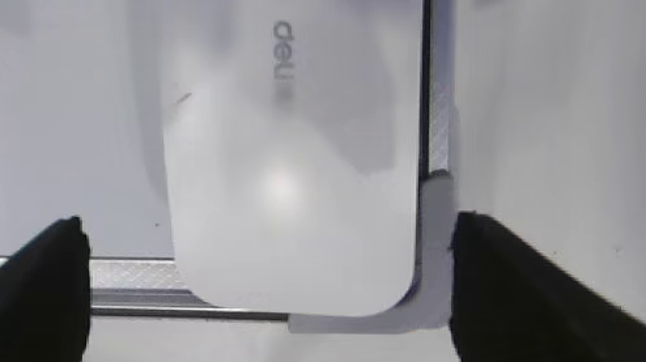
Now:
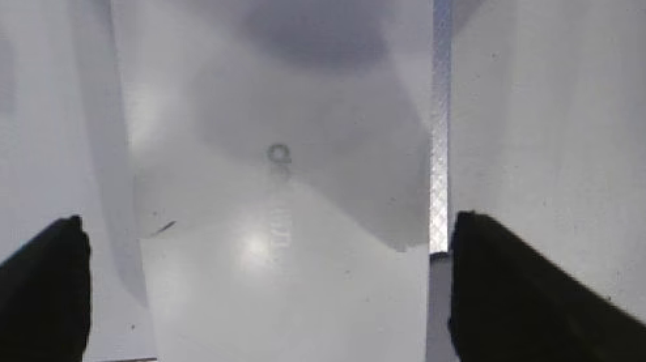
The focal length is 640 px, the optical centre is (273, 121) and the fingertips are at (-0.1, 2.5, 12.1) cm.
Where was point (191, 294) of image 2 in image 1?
[203, 170]
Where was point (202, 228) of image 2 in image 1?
[213, 99]
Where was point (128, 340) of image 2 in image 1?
[152, 237]
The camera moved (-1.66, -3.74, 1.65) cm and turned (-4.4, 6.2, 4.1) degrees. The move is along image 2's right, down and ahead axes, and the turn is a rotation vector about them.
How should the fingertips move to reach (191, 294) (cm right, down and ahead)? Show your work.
Same point in image 1: (203, 170)
Lens distortion: small
With the camera's turn undone = (203, 170) rotated by (4.4, -6.2, -4.1) degrees = (134, 129)
Parallax in y = 129 - 294 = -165 px
Pixels from centre = 129 - 121 = 8 px
Depth = (focal length × move down - pixels from centre × move ahead) / parallax = (640 × (-3.74) - 8 × 1.65) / (-165) = (-2393.6 - 13.2) / (-165) = -2406.8 / (-165) = 14.6 cm
Right of the camera = (x - centre x) × depth / focal length = (191 - 273) × 14.6 / 640 = -1.9 cm
Down from the camera = (y - centre y) × depth / focal length = (294 - 121) × 14.6 / 640 = 3.9 cm
Offset = (right, down, depth) - fingertips = (-1.9, 3.9, 14.6) - (-0.1, 2.5, 12.1) = (-1.8, 1.4, 2.5) cm
Is that point where the fingertips would close? no
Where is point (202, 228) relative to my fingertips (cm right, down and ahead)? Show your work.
Same point in image 1: (213, 99)
Lens distortion: small
With the camera's turn undone = (213, 99) rotated by (4.4, -6.2, -4.1) degrees = (138, 56)
Parallax in y = 56 - 228 = -172 px
Pixels from centre = 56 - 121 = -65 px
Depth = (focal length × move down - pixels from centre × move ahead) / parallax = (640 × (-3.74) - (-65) × 1.65) / (-172) = (-2393.6 - (-107.25)) / (-172) = -2286.35 / (-172) = 13.3 cm
Right of the camera = (x - centre x) × depth / focal length = (202 - 273) × 13.3 / 640 = -1.5 cm
Down from the camera = (y - centre y) × depth / focal length = (228 - 121) × 13.3 / 640 = 2.2 cm
Offset = (right, down, depth) - fingertips = (-1.5, 2.2, 13.3) - (-0.1, 2.5, 12.1) = (-1.4, -0.3, 1.2) cm
Is that point where the fingertips would close? maybe
